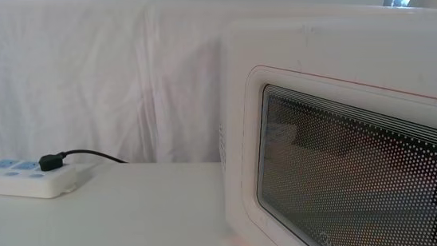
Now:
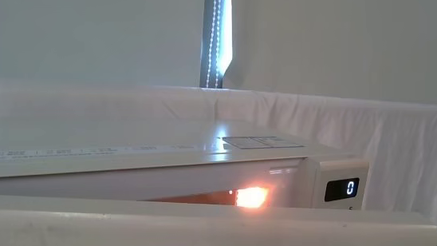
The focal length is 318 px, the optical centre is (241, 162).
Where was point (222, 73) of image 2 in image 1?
[406, 2]
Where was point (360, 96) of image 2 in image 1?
out of view
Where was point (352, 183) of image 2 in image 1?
out of view
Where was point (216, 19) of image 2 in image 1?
out of view
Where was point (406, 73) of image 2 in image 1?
out of view
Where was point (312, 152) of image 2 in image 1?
out of view
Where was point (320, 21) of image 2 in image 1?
out of view
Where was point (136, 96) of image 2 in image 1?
[340, 13]
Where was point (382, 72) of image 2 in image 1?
out of view
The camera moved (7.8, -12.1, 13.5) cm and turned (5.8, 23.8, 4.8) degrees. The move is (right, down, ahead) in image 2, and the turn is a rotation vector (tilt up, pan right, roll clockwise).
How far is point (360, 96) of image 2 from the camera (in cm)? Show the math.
In image 1: out of view, so can't triangulate
Depth by eye: about 120.3 cm
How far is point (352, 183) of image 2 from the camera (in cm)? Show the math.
In image 1: out of view, so can't triangulate
Depth by eye: about 36.0 cm
